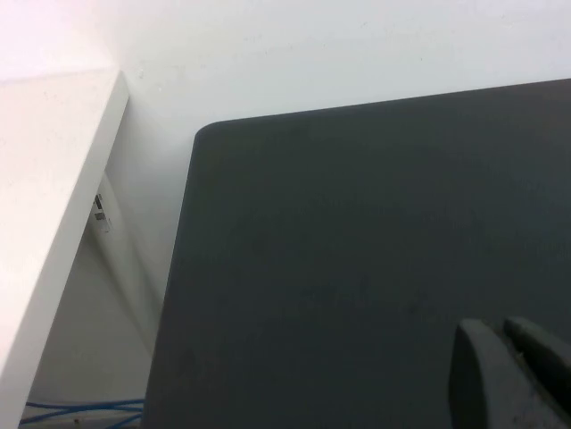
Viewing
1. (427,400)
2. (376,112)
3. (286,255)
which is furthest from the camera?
(376,112)

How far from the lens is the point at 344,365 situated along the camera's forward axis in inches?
15.21

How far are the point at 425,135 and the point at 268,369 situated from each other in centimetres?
34.5

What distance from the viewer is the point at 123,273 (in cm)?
71.5

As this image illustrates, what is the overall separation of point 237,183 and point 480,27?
31.3 cm

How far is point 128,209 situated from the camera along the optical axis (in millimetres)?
723

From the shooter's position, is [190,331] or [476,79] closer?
[190,331]

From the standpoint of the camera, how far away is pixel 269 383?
1.245ft

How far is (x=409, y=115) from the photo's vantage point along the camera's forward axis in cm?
64.4

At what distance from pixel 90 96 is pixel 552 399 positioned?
608mm

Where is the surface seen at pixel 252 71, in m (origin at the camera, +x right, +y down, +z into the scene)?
(-0.040, -0.168, 0.612)

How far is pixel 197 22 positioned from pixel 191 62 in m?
0.043

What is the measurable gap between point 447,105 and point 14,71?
49.0cm

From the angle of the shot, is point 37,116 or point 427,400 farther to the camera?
point 37,116

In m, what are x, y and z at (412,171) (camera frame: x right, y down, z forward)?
(0.131, -0.051, 0.567)

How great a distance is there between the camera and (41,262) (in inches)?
16.68

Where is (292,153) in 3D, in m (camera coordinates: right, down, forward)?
(0.005, -0.076, 0.614)

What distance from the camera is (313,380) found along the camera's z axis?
0.379 metres

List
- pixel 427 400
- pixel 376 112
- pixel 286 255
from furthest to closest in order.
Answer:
pixel 376 112, pixel 286 255, pixel 427 400

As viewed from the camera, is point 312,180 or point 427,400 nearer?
point 427,400

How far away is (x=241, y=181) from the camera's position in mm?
580

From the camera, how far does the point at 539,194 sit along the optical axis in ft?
1.705

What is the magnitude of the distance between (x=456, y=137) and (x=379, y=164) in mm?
96
